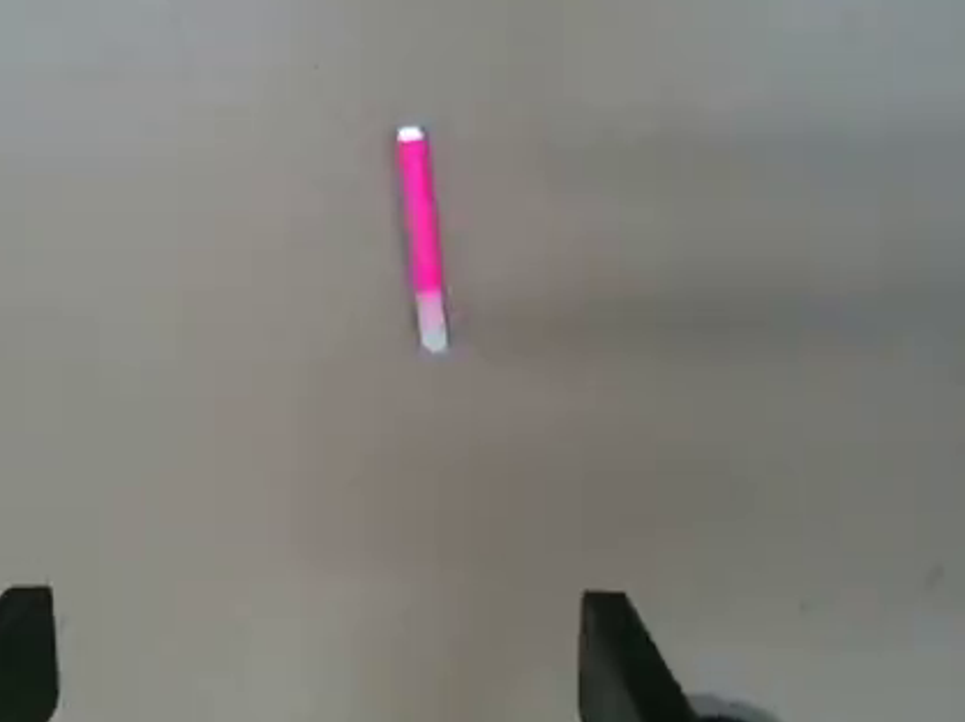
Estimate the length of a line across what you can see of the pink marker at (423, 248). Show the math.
Real size ~ 13.5 cm
Endpoints: (411, 127), (435, 351)
Size in the image = sqrt((435 - 411)**2 + (351 - 127)**2) = 225 px
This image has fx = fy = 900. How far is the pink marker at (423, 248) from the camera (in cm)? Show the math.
Depth = focal length * real size / size in the image = 900 * 13.5 / 225 = 54.0 cm
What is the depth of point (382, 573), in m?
0.592
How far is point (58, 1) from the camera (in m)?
0.505
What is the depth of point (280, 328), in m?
0.551
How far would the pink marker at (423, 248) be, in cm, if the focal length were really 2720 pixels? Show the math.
Depth = focal length * real size / size in the image = 2720 * 13.5 / 225 = 163.2 cm
